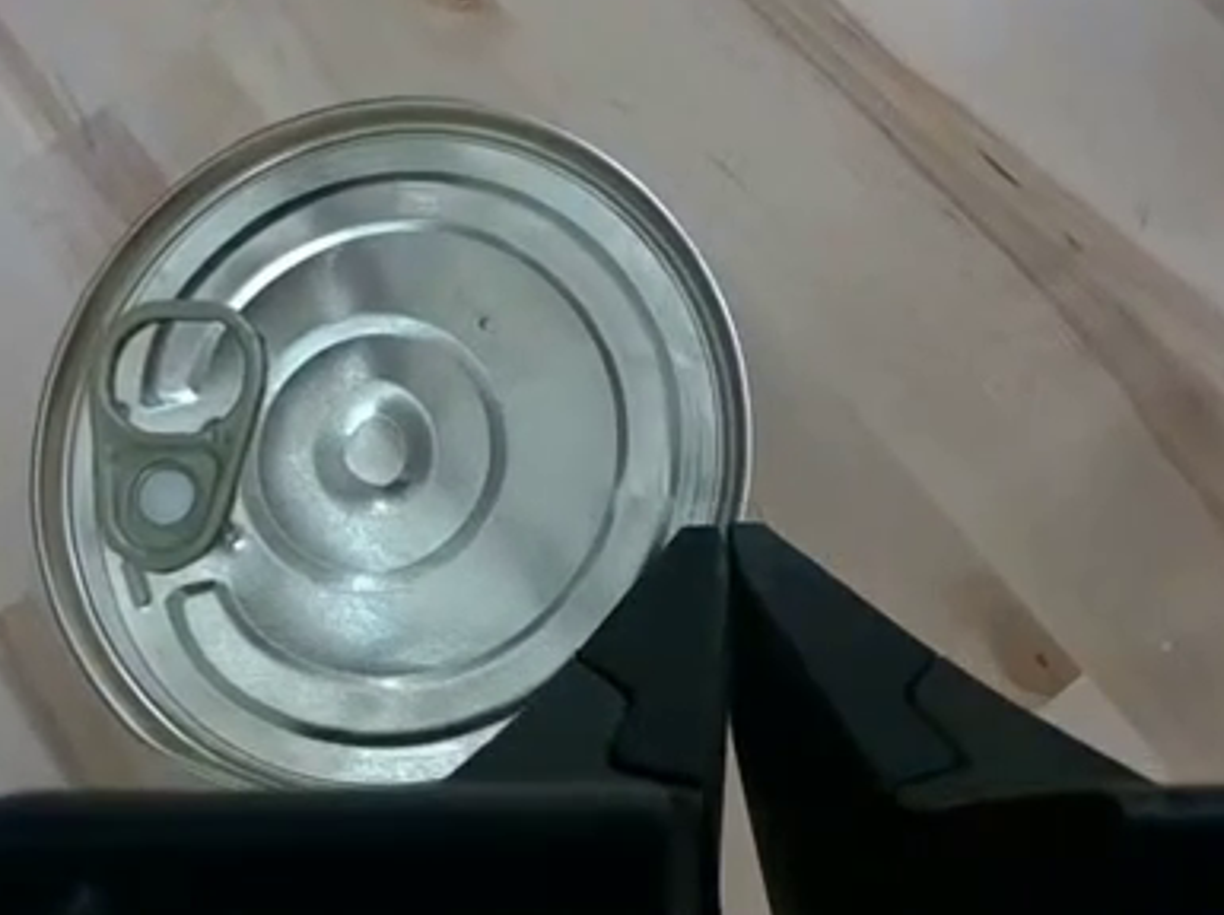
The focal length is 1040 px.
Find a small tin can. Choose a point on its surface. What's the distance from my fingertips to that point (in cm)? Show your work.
Where the fingertips would meet: at (744, 578), depth ≈ 10.9 cm
Small tin can: at (389, 430), depth ≈ 12.9 cm
Ahead = object depth - fingertip depth = 12.9 - 10.9 = 2.0 cm
Right of the fingertips ≈ -4.2 cm
Down from the fingertips ≈ -1.5 cm
Distance = √(ahead² + right² + down²) = √(2.0² + (-4.2)² + (-1.5)²) = 4.9 cm
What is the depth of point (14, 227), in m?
0.179
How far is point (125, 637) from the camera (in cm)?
12.1
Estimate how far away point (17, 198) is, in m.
0.180
